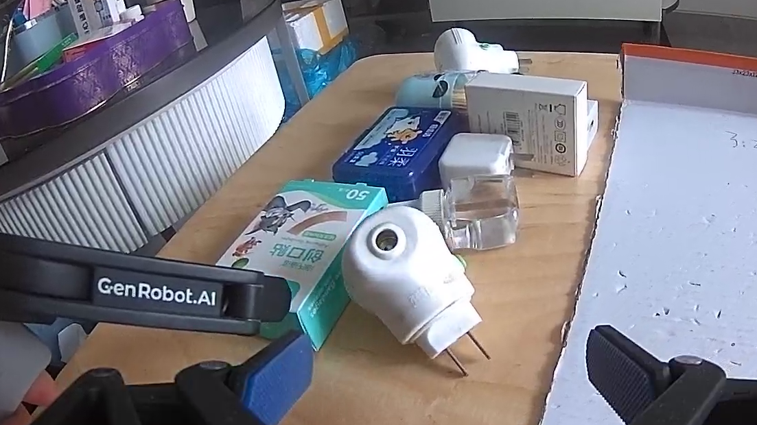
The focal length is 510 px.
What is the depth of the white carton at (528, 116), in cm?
32.2
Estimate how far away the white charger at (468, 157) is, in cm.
30.3
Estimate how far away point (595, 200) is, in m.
0.290
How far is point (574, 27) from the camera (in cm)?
152.3
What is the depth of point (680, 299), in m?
0.220
